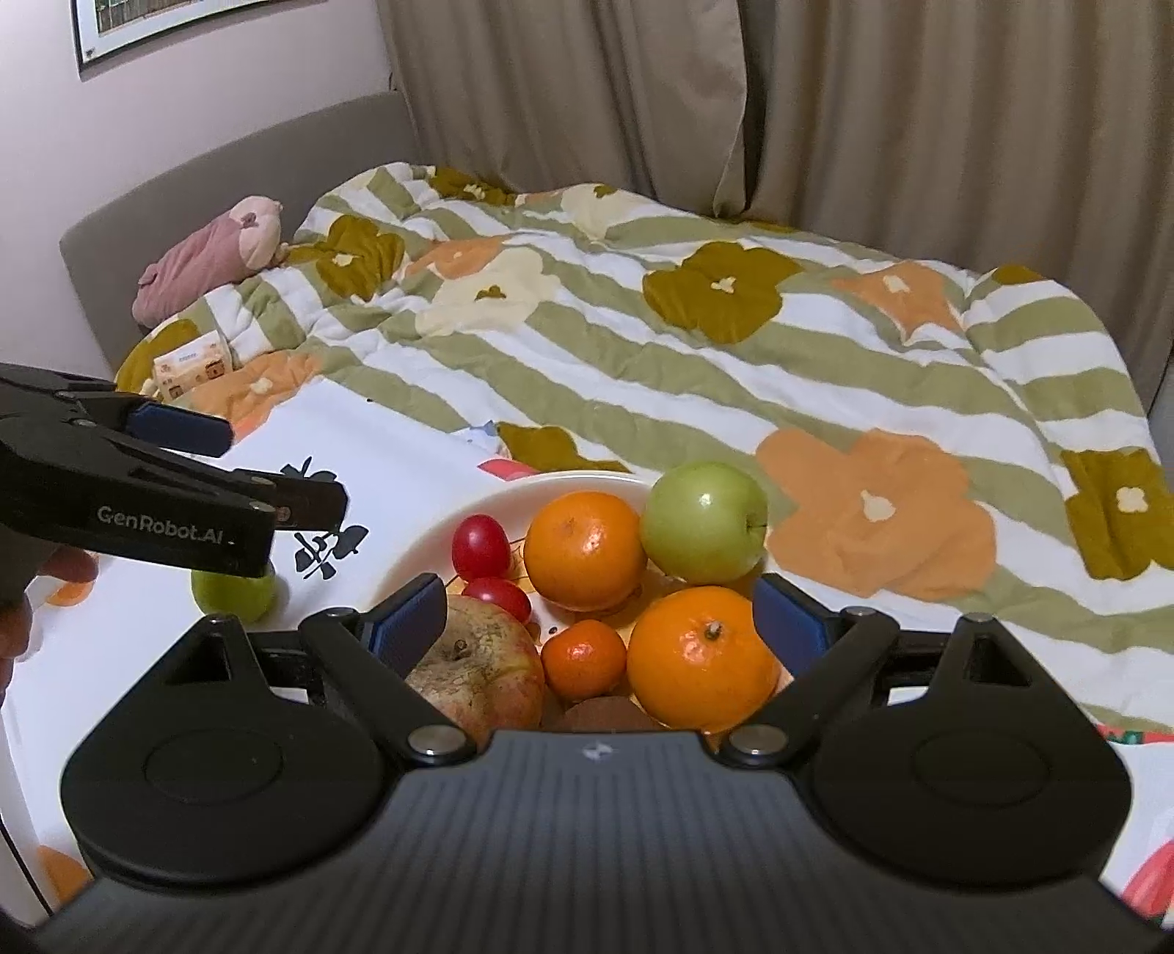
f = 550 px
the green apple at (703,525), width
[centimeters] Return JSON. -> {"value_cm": 5}
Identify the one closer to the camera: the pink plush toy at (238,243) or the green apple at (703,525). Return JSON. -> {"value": "green apple"}
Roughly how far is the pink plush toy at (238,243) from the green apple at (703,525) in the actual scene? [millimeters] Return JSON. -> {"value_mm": 1132}
